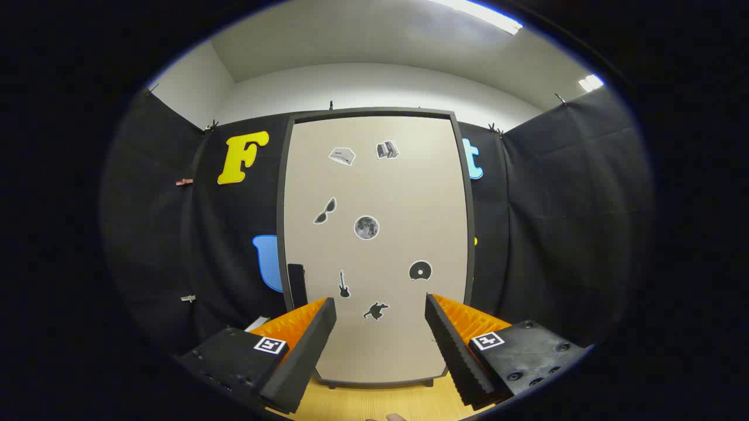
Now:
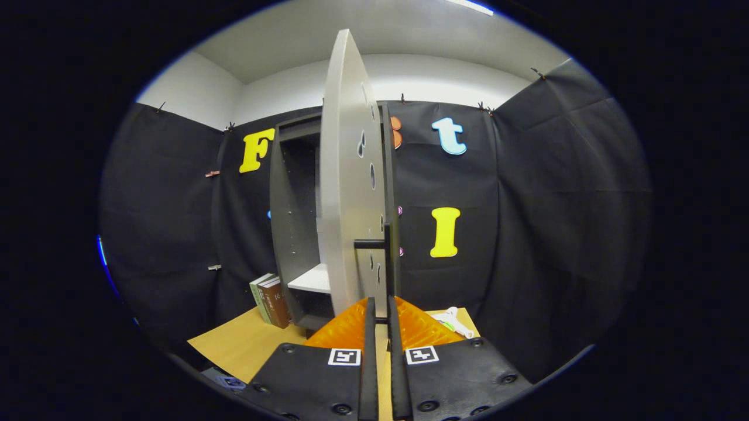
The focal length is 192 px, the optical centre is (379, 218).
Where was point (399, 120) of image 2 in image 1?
hidden
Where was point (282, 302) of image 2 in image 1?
hidden
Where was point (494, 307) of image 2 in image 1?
hidden
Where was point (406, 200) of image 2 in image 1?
hidden
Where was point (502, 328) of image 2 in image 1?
hidden
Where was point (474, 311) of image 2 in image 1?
hidden
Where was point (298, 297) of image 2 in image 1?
hidden
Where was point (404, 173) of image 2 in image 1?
hidden
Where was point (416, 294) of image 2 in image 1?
hidden
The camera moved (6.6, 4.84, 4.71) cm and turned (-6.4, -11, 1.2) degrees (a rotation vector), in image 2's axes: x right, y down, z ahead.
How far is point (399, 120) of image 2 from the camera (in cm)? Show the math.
Same point in image 1: hidden, so can't triangulate
Depth by eye ≈ 40.1 cm
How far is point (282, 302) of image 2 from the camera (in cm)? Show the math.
Same point in image 1: hidden, so can't triangulate
Depth by eye ≈ 29.6 cm
